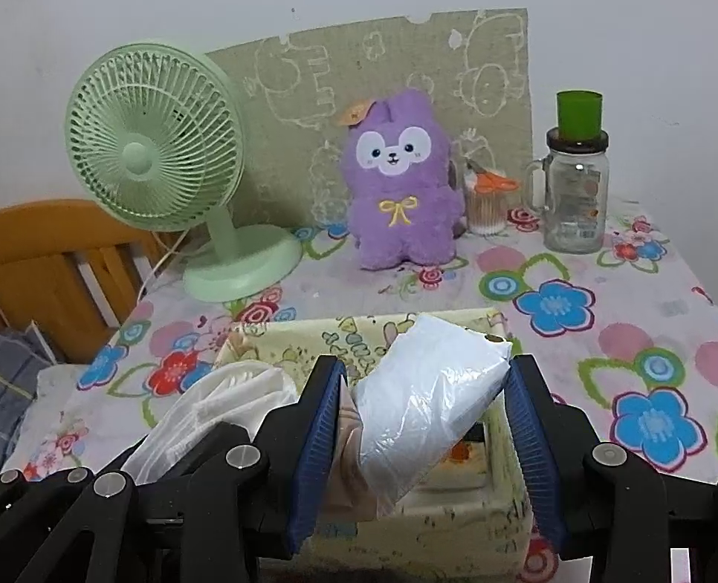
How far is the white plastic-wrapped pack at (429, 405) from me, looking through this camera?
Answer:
It's about 0.113 m away.
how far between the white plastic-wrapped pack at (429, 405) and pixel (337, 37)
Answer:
It's about 0.549 m.
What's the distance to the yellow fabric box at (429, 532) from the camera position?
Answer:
Approximately 0.191 m.
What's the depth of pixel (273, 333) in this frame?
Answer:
I'd say 0.330 m.
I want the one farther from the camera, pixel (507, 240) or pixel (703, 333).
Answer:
Pixel (507, 240).
